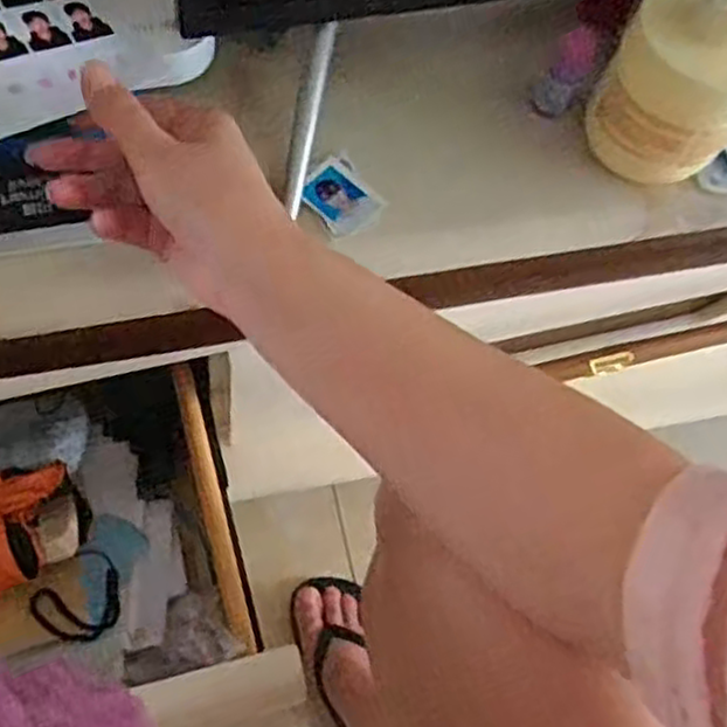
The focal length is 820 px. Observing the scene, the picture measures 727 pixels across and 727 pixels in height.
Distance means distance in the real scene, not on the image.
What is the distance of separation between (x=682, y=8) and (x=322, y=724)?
665 millimetres

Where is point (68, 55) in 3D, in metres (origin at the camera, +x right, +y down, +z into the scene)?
(-0.151, -0.159, 0.398)

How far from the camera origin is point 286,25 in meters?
0.447

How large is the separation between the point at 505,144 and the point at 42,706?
41.4 cm

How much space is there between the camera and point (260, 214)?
344 mm

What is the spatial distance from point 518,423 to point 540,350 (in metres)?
0.432

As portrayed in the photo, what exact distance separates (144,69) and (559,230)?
0.267m

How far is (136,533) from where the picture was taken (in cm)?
57.9

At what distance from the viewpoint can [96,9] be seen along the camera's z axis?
1.362 feet

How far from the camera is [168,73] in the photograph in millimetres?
419

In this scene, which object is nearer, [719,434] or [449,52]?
[449,52]

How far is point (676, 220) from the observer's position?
1.611 ft

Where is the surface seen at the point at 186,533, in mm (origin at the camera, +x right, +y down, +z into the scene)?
(-128, 121, 589)

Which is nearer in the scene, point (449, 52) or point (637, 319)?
point (449, 52)

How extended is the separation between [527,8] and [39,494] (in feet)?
1.381

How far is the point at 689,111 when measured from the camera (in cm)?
41.5

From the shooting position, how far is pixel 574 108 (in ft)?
1.565

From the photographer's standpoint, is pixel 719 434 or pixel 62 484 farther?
pixel 719 434

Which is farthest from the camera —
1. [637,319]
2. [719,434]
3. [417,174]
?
[719,434]

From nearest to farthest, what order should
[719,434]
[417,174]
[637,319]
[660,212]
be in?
[660,212], [417,174], [637,319], [719,434]

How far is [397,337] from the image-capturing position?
0.349 meters

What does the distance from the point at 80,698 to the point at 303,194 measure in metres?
0.294

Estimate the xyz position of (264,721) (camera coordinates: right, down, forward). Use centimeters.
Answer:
(-9.6, 34.0, 80.4)
